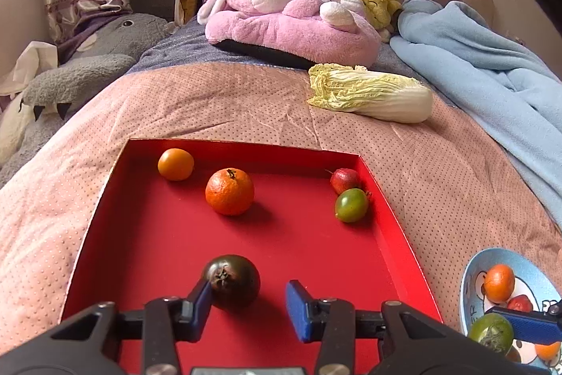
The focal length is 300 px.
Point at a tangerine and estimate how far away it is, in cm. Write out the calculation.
Position in the image: (230, 191)
Edge pixels: (204, 191), (254, 191)
Size in the image = 254 - 204 = 50 px
Physical size ≈ 4.1 cm
Depth = focal length * physical size / size in the image = 300 * 4.1 / 50 = 24.6 cm
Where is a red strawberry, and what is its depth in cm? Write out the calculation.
Position in the image: (344, 180)
Edge pixels: (330, 184), (358, 174)
Size in the image = sqrt((358 - 330)^2 + (184 - 174)^2) = 30 px
Physical size ≈ 3.0 cm
Depth = focal length * physical size / size in the image = 300 * 3.0 / 30 = 30.0 cm
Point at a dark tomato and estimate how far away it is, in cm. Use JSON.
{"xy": [234, 284], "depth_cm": 15.0}
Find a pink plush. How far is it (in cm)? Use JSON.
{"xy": [292, 21], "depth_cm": 45.9}
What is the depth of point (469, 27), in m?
0.492
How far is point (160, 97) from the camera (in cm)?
36.8
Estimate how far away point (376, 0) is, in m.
0.842
